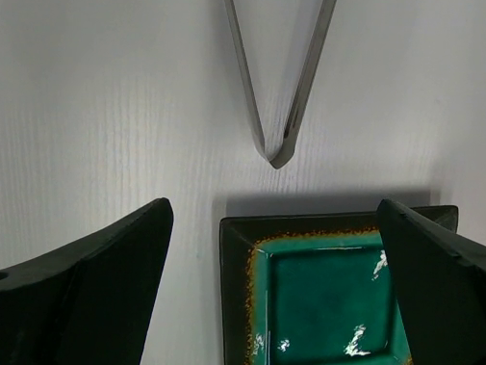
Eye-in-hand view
Q1. Sideways adjustment for the plate @ <312, 316> in mm?
A1. right by 29 mm

Q2. What distance is the plate @ <312, 316> from the camera at in mm?
A2. 339 mm

